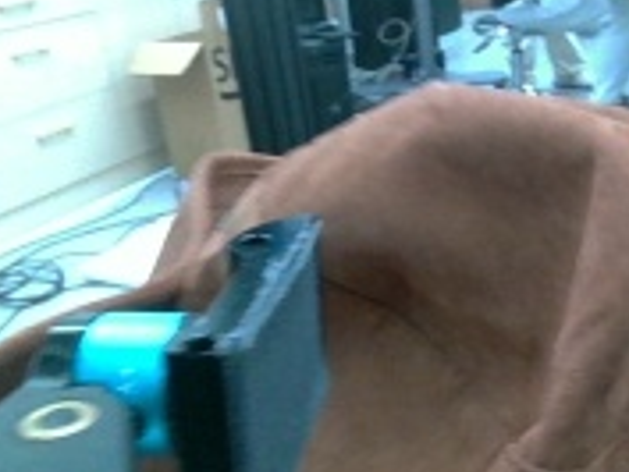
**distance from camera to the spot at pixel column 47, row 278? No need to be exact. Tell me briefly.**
The spot at pixel column 47, row 278 sits about 2.5 m away.

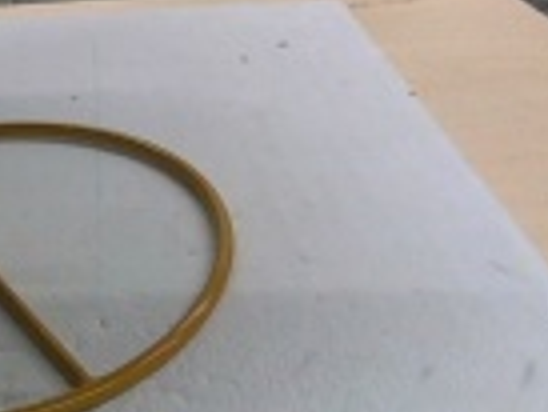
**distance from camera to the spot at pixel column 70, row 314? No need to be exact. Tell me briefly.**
The spot at pixel column 70, row 314 sits about 0.3 m away.

